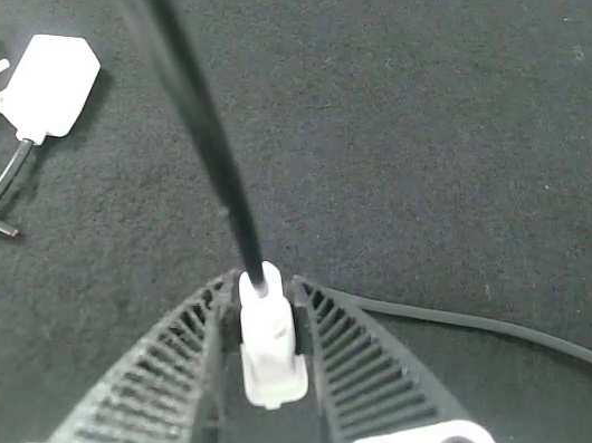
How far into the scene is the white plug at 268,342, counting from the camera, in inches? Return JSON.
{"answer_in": 4.7}

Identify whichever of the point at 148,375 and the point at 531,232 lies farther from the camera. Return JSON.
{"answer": "point at 531,232"}

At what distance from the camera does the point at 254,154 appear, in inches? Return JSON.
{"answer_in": 9.6}

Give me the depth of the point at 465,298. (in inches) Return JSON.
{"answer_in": 8.2}

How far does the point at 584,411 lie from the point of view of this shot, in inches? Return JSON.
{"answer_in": 7.5}

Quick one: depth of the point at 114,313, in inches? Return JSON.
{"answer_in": 8.3}

